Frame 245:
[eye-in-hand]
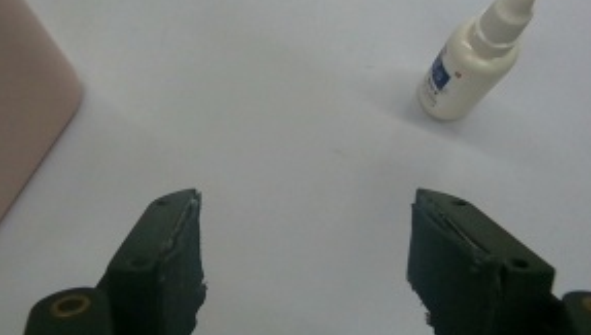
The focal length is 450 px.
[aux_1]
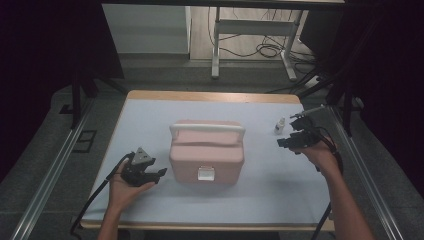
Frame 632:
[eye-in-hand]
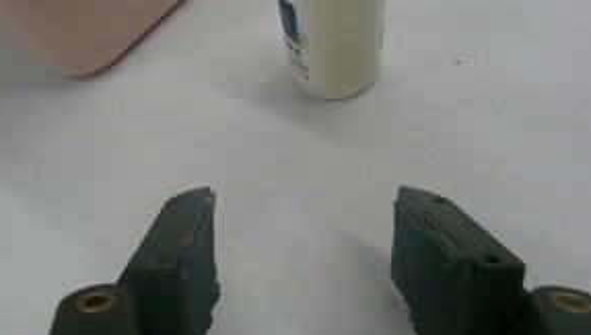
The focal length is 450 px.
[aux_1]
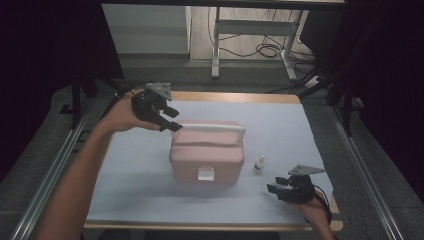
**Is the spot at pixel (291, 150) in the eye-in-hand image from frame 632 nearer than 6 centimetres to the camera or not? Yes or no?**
No.

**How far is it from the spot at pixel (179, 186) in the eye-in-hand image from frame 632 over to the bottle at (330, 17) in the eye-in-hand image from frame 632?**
About 6.9 centimetres, straight-line.

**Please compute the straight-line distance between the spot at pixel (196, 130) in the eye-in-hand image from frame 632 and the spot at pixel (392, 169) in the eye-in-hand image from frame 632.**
roughly 6.7 centimetres

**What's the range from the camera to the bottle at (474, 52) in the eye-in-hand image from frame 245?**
Close to 20.4 centimetres.

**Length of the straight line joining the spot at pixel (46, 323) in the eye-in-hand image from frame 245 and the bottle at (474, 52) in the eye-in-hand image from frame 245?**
Roughly 19.7 centimetres in a straight line.

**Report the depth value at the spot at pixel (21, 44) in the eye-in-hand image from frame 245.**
Roughly 18.5 centimetres.

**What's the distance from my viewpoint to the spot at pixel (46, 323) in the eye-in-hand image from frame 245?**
The depth is 6.0 centimetres.

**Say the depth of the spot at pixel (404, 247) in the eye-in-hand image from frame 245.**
It's roughly 22.9 centimetres from the lens.

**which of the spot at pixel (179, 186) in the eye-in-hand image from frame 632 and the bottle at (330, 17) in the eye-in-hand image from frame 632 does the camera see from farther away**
Looks like the spot at pixel (179, 186) in the eye-in-hand image from frame 632.

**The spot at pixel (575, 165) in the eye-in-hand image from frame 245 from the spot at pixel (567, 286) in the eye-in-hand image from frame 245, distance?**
Roughly 6.6 centimetres in a straight line.

